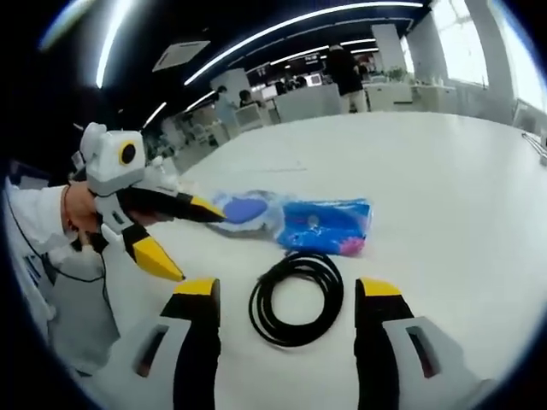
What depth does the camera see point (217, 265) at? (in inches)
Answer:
10.7 in
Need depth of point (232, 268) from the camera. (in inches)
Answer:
10.2 in
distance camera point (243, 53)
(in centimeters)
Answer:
389.9 cm
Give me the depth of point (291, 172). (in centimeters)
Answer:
46.6 cm
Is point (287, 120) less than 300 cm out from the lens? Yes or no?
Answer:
Yes
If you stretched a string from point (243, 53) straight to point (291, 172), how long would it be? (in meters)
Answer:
5.528 m
